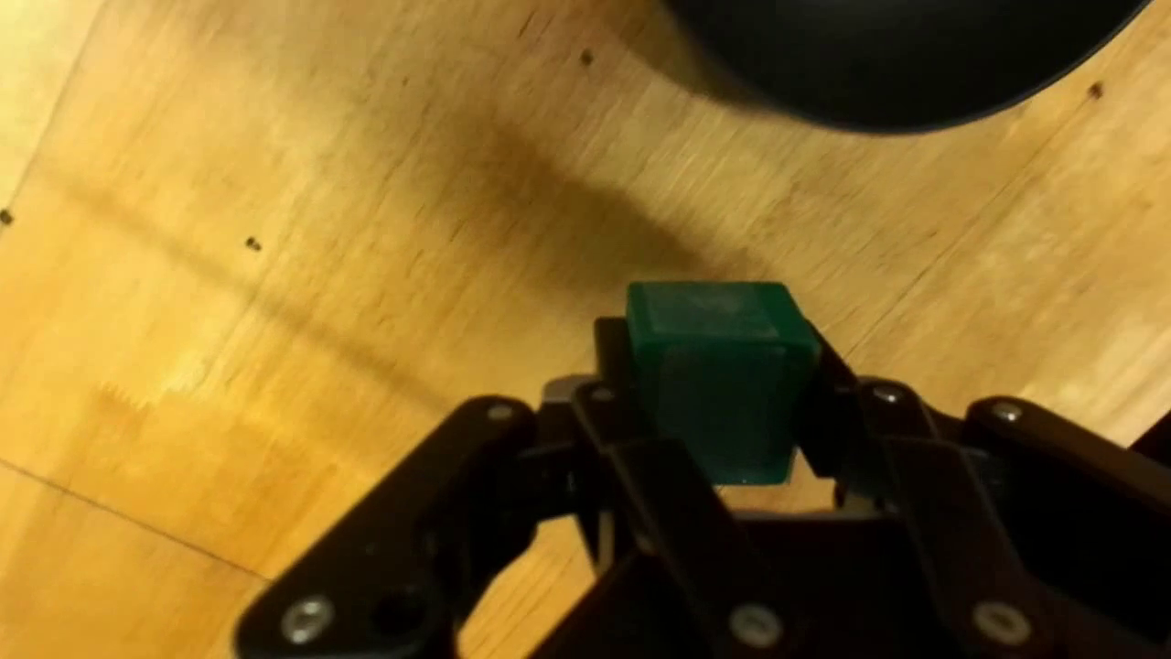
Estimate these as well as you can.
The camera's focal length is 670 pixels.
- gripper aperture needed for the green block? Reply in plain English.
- For the green block, the width is 3.8 centimeters.
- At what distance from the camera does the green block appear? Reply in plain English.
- The green block sits 14.6 centimeters from the camera.
